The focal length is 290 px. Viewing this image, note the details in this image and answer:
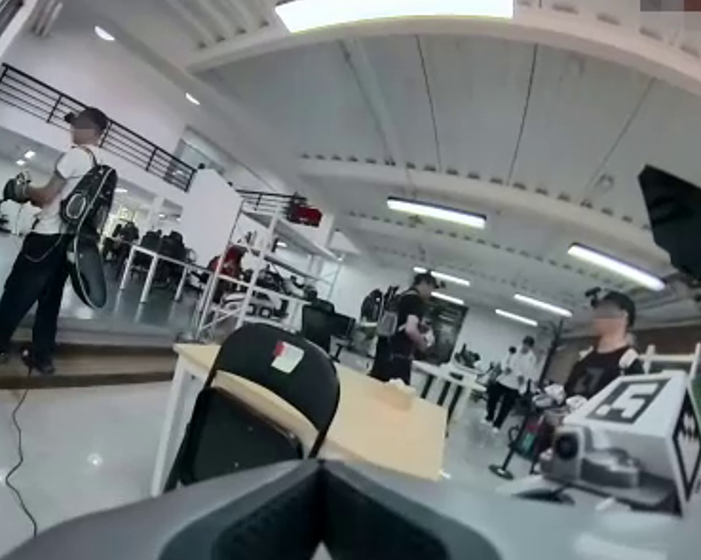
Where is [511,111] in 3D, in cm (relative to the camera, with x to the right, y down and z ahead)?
(123.8, -129.8, 195.7)

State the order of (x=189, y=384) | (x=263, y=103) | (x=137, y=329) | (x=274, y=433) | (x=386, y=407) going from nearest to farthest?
(x=274, y=433), (x=189, y=384), (x=386, y=407), (x=137, y=329), (x=263, y=103)

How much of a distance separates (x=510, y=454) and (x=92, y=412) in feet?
12.305

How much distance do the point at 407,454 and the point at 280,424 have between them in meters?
0.394

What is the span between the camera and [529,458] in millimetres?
3250

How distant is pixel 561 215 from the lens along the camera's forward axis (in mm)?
2745

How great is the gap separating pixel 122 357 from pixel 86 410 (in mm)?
798

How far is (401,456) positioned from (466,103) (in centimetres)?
244.6

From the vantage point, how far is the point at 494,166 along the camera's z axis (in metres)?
2.738

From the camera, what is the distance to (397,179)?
3436 mm

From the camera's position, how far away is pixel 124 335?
210.0 cm

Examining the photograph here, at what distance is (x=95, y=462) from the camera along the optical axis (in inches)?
34.48

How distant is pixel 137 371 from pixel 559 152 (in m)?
3.926

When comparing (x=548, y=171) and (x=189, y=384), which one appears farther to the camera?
(x=548, y=171)

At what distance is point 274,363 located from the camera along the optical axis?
2.530ft

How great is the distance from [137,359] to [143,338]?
0.295 meters

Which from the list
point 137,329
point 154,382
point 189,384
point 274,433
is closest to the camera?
point 274,433

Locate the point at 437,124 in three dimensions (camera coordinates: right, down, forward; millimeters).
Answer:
(799, -1406, 2459)

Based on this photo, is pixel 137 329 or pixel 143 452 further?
pixel 137 329

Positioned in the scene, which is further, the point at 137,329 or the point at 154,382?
the point at 137,329

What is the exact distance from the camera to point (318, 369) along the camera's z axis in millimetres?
731

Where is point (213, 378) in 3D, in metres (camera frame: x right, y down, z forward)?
(-0.442, 0.317, 0.824)

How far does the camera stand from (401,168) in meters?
3.395
